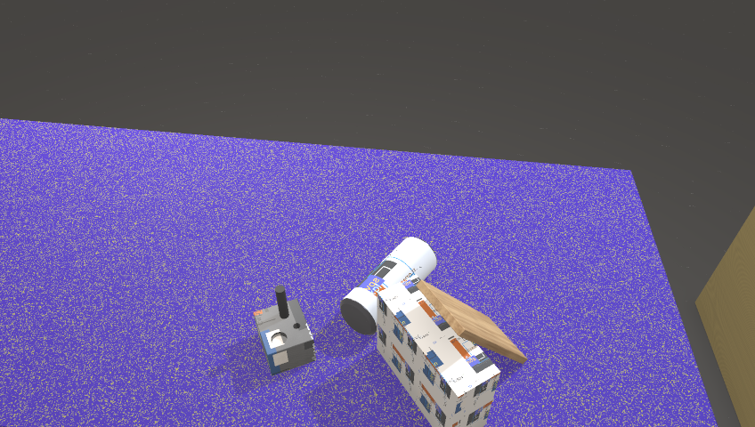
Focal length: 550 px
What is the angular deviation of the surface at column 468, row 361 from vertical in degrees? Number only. 90
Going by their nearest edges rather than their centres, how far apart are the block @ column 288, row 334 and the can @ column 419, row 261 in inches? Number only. 1.7
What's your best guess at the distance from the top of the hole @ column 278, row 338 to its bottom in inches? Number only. 0.3
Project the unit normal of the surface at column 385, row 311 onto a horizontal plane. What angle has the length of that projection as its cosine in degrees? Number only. 1
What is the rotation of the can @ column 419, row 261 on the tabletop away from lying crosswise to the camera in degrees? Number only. 53
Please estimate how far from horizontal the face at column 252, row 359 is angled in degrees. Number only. 0
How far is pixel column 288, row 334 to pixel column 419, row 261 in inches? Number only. 7.1
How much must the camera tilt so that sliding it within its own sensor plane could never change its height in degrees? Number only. 48
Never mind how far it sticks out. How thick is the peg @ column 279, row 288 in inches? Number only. 0.4
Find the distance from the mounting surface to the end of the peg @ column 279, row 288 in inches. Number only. 1.8
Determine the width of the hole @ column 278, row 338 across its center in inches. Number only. 0.7
